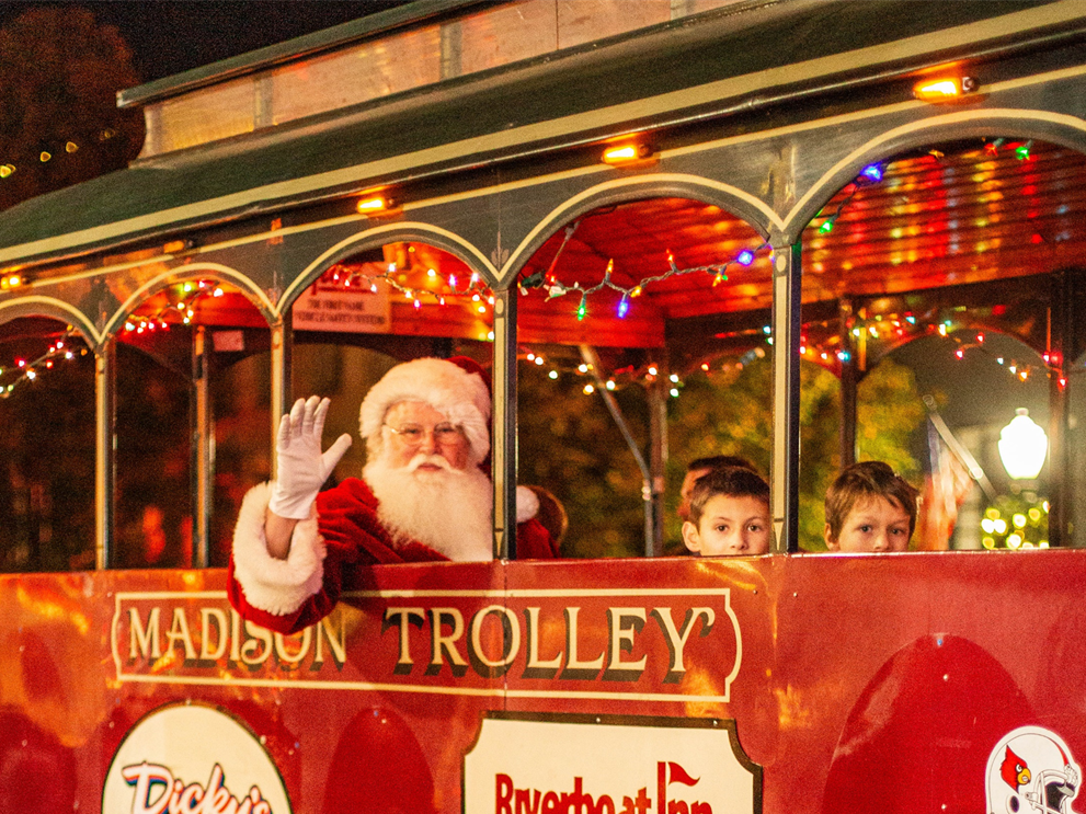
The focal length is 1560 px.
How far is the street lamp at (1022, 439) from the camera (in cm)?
684.4
